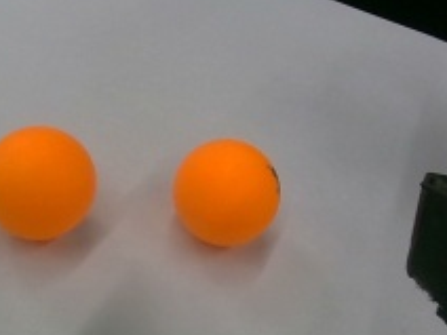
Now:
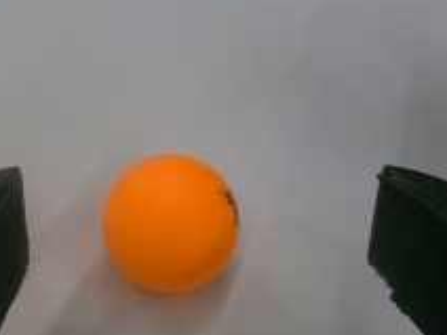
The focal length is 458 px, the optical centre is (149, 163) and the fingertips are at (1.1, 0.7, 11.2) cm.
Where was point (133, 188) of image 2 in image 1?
[201, 160]
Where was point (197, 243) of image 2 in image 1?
[247, 207]
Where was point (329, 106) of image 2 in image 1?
[353, 126]
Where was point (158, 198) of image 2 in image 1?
[220, 167]
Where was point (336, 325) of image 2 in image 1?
[358, 289]
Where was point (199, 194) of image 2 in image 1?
[250, 169]
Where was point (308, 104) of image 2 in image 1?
[335, 123]
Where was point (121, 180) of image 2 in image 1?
[190, 156]
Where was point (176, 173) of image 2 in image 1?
[232, 153]
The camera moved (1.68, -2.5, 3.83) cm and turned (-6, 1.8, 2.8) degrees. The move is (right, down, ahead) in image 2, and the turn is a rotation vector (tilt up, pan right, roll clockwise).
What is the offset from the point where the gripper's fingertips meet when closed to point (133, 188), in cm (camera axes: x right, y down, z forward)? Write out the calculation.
Match in image 1: (201, 160)
Lens distortion: small
With the camera's turn undone = (201, 160) rotated by (6, -1.8, -2.8) degrees = (185, 110)
Disparity in y = 110 - 188 = -78 px
Pixels from centre = 110 - 163 = -53 px
Depth = (focal length × move down - pixels from centre × move ahead) / disparity = (458 × (-2.5) - (-53) × 3.83) / (-78) = (-1145 - (-202.99)) / (-78) = -942.01 / (-78) = 12.1 cm
Right of the camera = (x - centre x) × depth / focal length = (133 - 149) × 12.1 / 458 = -0.4 cm
Down from the camera = (y - centre y) × depth / focal length = (188 - 163) × 12.1 / 458 = 0.7 cm
From the fingertips = (right, down, depth) - fingertips = (-0.4, 0.7, 12.1) - (1.1, 0.7, 11.2) = (-1.5, 0.0, 0.9) cm
Between the fingers? maybe
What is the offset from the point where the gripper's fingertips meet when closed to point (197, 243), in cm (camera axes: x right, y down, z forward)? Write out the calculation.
Match in image 1: (247, 207)
Lens distortion: small
With the camera's turn undone = (247, 207) rotated by (6, -1.8, -2.8) degrees = (233, 154)
Disparity in y = 154 - 243 = -89 px
Pixels from centre = 154 - 163 = -9 px
Depth = (focal length × move down - pixels from centre × move ahead) / disparity = (458 × (-2.5) - (-9) × 3.83) / (-89) = (-1145 - (-34.47)) / (-89) = -1110.53 / (-89) = 12.5 cm
Right of the camera = (x - centre x) × depth / focal length = (197 - 149) × 12.5 / 458 = 1.3 cm
Down from the camera = (y - centre y) × depth / focal length = (243 - 163) × 12.5 / 458 = 2.2 cm
From the fingertips = (right, down, depth) - fingertips = (1.3, 2.2, 12.5) - (1.1, 0.7, 11.2) = (0.2, 1.5, 1.3) cm
Between the fingers? no
